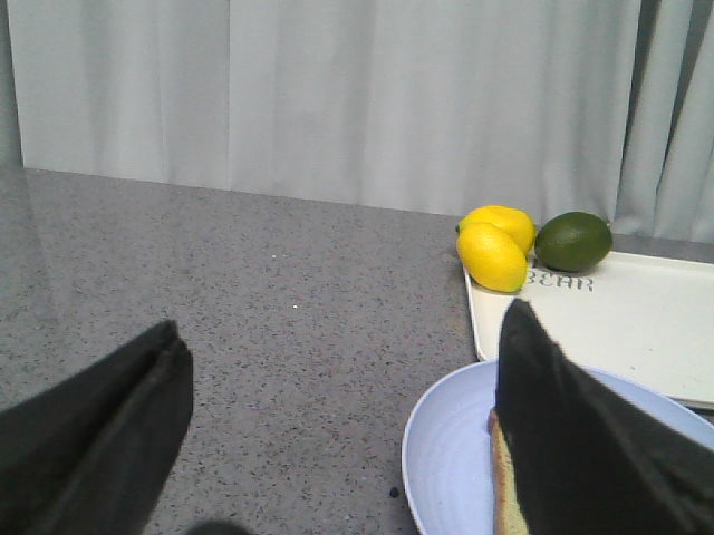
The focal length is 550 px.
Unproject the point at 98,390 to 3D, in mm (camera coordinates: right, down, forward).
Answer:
(-36, 21, 77)

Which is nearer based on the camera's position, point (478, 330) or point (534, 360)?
point (534, 360)

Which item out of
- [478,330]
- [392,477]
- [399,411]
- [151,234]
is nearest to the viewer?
[392,477]

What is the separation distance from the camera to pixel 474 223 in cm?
56.6

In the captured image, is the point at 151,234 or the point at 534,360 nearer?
the point at 534,360

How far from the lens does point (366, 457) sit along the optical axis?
35.5 cm

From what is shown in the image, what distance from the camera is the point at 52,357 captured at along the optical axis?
417 mm

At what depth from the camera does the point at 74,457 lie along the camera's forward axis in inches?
2.76

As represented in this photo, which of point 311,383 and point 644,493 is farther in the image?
point 311,383

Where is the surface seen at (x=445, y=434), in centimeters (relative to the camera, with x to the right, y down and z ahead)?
(5.8, 12.7, 36.5)

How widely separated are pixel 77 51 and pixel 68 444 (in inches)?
29.46

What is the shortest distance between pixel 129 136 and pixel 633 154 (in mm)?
656

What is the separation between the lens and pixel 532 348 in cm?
9.8

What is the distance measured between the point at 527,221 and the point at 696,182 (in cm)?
28.0

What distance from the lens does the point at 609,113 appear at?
0.676 meters

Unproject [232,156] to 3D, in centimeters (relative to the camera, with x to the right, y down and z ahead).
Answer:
(-16.9, -11.6, 73.6)

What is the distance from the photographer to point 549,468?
9.0cm

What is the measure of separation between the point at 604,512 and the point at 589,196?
721mm

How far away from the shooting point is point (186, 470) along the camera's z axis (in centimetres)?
33.4

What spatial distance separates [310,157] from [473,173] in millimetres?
219

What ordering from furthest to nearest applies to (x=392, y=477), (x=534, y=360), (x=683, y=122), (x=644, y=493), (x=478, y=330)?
(x=683, y=122), (x=478, y=330), (x=392, y=477), (x=534, y=360), (x=644, y=493)

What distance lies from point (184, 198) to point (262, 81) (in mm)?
184

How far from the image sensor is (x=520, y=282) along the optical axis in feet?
1.798
